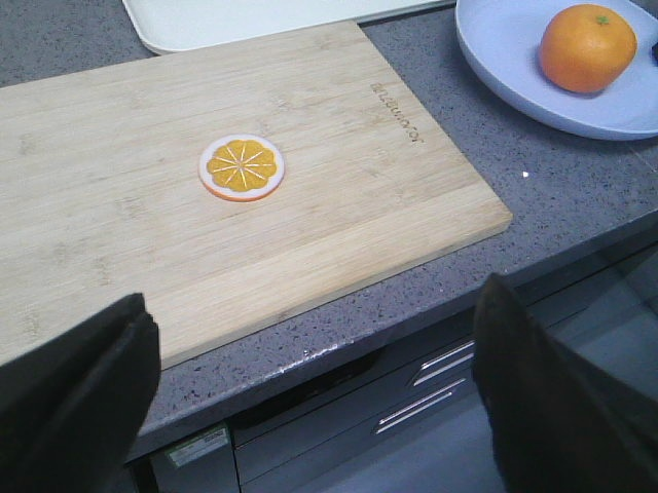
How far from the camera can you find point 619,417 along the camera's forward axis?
0.227ft

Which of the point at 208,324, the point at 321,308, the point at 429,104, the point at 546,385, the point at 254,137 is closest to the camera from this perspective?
the point at 546,385

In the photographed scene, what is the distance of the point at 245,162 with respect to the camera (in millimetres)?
344

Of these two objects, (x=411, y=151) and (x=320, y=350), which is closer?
(x=320, y=350)

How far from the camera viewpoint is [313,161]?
0.357 m

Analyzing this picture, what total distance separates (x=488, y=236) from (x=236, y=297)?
0.583 feet

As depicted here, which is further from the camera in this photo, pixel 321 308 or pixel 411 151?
pixel 411 151

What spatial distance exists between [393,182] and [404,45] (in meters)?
0.176

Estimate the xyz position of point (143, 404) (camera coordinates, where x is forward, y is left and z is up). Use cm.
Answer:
(9.7, 3.6, -3.5)

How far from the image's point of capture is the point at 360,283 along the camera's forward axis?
1.021ft

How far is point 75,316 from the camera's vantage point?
0.274 metres

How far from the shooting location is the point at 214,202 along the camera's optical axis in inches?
12.83

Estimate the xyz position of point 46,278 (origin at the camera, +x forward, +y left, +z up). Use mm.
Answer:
(285, 158, -31)

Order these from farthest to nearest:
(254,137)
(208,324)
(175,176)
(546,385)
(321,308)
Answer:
1. (254,137)
2. (175,176)
3. (321,308)
4. (208,324)
5. (546,385)

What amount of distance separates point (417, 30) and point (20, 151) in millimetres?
350

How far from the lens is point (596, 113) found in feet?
1.411

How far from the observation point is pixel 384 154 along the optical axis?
1.207ft

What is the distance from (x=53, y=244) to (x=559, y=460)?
29.4cm

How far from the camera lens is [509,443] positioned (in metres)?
0.091

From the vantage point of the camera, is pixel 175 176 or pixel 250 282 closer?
pixel 250 282

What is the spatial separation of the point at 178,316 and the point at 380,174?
16.7 cm

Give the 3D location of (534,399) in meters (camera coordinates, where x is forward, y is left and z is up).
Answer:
(0.084, -0.034, -0.029)

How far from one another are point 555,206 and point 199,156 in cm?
25.8
